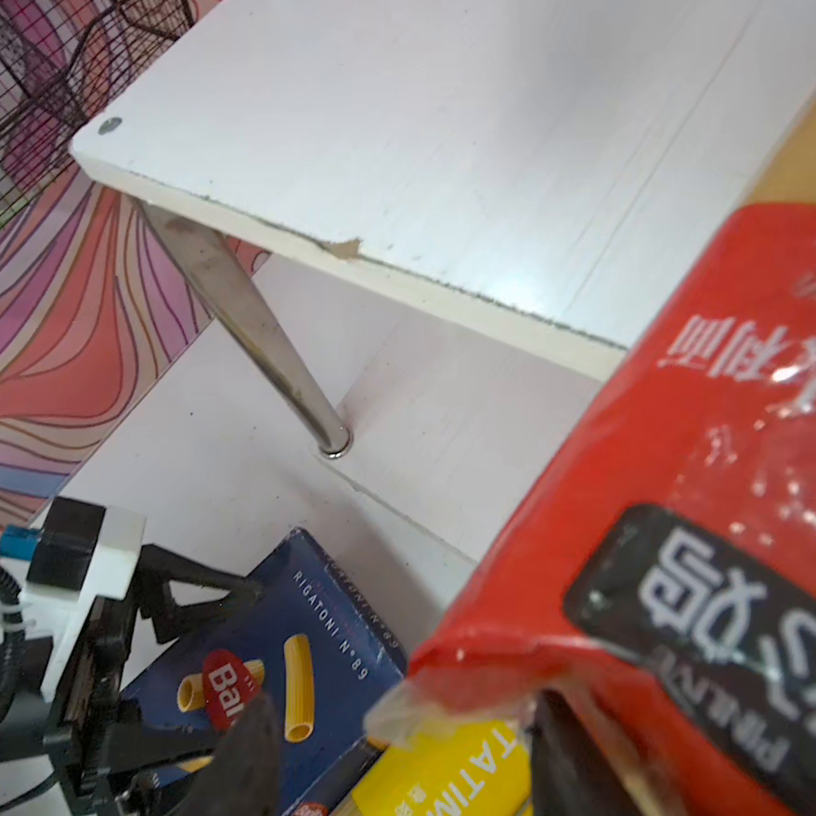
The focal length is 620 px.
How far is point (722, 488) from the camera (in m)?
0.084
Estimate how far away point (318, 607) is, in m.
0.436
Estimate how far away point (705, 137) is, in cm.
16.9
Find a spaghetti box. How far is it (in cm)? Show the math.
Position in the image: (307, 648)
Endpoints: (221, 624), (360, 774)
Apparent span = √((360 − 221)² + (774 − 624)²) = 205 px
Real span ≈ 13.3 cm
Depth = focal length × real span / apparent span = 620 × 13.3 / 205 = 40.2 cm
